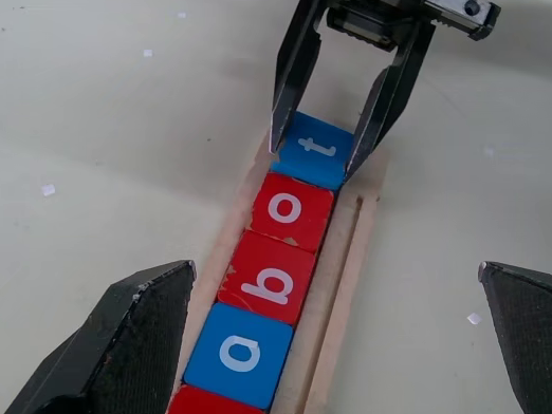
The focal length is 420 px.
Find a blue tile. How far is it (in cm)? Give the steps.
Position in the image: (238, 357)
Opposite edges: (198, 341), (281, 369)
Size in the image = sqrt((281 - 198)^2 + (369 - 341)^2) = 88 px
Real size: about 3.0 cm
Depth = focal length * real size / size in the image = 420 * 3.0 / 88 = 14.3 cm
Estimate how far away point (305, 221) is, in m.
0.170
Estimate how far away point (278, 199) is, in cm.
17.3
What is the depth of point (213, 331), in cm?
14.6
